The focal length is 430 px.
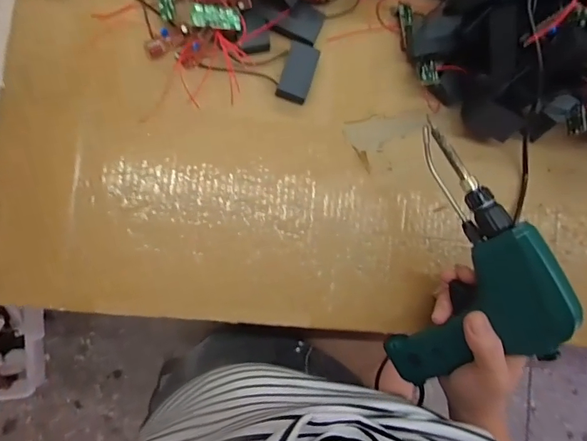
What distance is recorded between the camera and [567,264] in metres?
0.427

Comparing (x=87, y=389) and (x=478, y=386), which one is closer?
(x=478, y=386)

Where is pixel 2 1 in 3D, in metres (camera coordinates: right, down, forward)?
(-0.233, -0.175, 0.344)

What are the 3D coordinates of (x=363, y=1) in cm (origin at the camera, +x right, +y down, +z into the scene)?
(6.7, -20.8, 40.9)

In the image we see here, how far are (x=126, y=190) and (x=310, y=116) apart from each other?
0.579ft

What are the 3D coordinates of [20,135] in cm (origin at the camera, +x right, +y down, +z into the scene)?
(-22.6, -7.0, 35.6)

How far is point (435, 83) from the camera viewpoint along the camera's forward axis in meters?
0.384

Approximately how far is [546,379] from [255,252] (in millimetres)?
1309

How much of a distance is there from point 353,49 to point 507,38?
13.2 centimetres

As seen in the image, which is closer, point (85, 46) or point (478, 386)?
point (478, 386)

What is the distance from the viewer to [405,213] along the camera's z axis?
1.320 ft

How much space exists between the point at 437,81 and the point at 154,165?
261 millimetres

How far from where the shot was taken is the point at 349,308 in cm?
39.3

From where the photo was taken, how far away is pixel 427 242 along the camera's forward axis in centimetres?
40.5

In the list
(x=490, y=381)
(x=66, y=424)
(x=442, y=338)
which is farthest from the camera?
(x=66, y=424)

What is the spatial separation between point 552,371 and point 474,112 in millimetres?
1242

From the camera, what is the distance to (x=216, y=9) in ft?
1.173

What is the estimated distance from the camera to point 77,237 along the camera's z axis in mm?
365

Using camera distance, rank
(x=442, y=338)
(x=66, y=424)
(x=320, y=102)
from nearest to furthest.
(x=442, y=338), (x=320, y=102), (x=66, y=424)

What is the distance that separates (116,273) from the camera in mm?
368

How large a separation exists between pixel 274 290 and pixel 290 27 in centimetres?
23.9

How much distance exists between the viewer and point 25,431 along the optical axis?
1.077 meters

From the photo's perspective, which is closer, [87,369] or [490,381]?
[490,381]
